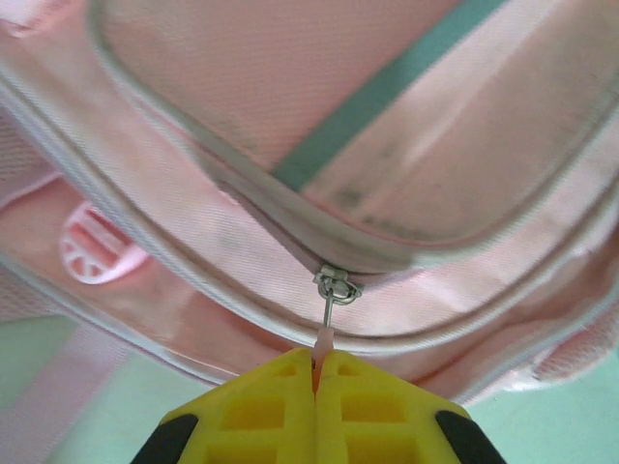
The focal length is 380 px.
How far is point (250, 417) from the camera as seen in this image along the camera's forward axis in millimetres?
72

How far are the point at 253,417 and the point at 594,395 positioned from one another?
30.7 cm

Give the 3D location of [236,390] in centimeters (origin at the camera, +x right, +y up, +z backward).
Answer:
(-1.4, -3.0, -7.2)

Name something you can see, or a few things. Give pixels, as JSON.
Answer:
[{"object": "backpack", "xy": [290, 76]}, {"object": "small metal zip slider", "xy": [337, 286]}]

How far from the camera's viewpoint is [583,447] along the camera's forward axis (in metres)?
0.262

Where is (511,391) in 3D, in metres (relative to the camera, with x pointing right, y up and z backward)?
(0.133, -0.108, -0.249)

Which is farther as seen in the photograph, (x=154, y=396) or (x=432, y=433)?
(x=154, y=396)

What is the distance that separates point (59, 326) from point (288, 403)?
15.9 cm

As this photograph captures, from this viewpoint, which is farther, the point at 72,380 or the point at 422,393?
the point at 72,380

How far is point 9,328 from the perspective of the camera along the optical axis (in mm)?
172

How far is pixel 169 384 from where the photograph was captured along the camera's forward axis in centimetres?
18.8

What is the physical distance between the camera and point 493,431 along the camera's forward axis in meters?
0.242

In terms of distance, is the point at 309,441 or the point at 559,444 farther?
the point at 559,444

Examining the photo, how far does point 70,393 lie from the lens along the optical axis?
0.175 m

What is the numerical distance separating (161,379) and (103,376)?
26 millimetres

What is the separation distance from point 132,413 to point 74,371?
0.110 feet

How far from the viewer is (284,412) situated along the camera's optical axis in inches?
2.56

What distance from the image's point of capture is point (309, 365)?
3.25 inches
